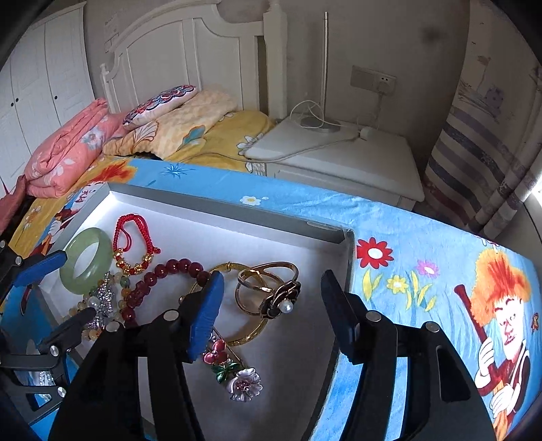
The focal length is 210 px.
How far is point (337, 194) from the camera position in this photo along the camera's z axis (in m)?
0.214

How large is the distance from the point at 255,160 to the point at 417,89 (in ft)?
2.222

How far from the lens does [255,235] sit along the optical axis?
17.2 centimetres

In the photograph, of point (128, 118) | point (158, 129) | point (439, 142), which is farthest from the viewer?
point (128, 118)

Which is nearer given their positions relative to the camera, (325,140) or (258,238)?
(258,238)

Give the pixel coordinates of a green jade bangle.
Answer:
[86, 260]

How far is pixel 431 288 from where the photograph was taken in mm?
134

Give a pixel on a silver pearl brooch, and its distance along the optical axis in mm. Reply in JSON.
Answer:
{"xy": [102, 299], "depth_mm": 118}

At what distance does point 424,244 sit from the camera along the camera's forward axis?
6.45 inches

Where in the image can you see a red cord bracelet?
(130,234)

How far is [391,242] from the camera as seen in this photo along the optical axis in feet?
0.552

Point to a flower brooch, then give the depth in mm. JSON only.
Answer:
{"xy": [237, 373], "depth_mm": 92}

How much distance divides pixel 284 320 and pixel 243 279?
4.0cm

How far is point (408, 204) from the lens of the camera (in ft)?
1.563

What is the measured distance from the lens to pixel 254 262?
15.9 cm

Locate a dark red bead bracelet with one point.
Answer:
[169,271]

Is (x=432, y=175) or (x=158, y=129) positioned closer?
(x=432, y=175)

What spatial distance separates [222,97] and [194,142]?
279 millimetres

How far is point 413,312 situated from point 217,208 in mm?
180

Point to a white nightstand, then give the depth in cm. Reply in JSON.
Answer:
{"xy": [339, 153], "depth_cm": 55.3}

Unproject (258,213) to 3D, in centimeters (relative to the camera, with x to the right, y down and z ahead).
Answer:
(-1.1, -0.9, 16.0)

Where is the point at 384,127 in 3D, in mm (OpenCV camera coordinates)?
(450, -391, 689)

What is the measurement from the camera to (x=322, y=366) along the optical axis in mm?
103
